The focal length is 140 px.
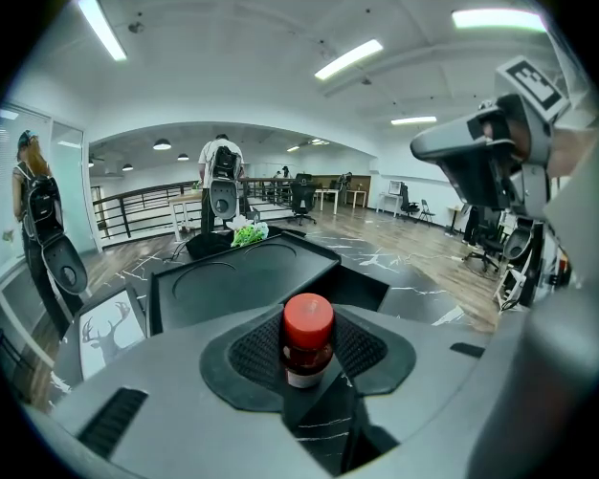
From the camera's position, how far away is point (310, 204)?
290.1 cm

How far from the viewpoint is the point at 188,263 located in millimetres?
178

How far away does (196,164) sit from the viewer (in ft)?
15.243

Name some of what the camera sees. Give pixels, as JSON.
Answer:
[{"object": "small bottle", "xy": [307, 327]}]

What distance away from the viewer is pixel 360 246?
0.428 metres

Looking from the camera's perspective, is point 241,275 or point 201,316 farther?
point 241,275

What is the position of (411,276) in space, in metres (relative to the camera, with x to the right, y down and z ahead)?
(0.258, 0.088, 0.276)

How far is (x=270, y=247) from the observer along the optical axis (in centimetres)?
25.2

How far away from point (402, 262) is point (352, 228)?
2.865m

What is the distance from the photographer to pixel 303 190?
8.691 feet

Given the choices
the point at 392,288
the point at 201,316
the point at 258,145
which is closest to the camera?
the point at 201,316

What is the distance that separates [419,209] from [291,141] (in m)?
4.990

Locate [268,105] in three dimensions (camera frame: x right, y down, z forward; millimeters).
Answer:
(-667, -2791, 2309)

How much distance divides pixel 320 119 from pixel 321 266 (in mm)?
4169

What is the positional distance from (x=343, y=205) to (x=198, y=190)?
5476mm

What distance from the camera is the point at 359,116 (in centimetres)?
347.1

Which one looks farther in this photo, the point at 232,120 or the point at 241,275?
the point at 232,120

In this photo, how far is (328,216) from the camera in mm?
3963
